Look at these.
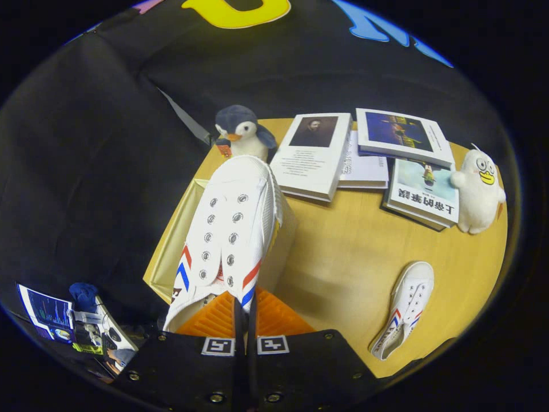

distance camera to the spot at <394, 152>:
13.1 inches
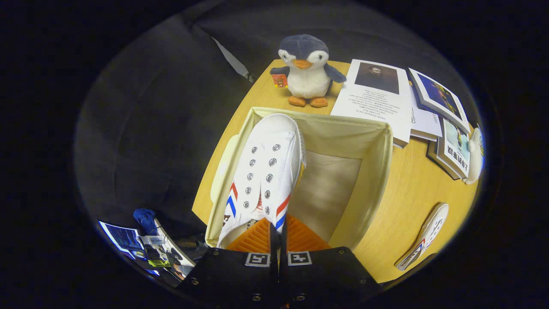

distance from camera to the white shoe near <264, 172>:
5.5 inches
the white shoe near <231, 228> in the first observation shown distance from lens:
5.3 inches
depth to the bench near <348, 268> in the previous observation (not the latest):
13.5 inches
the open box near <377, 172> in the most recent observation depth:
5.5 inches
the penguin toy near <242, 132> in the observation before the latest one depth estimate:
15.5 inches
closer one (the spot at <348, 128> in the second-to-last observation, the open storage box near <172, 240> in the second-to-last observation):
The open storage box near <172, 240> in the second-to-last observation
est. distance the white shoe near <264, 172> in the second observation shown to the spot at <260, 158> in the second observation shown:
0.7 inches
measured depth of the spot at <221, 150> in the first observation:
20.6 inches
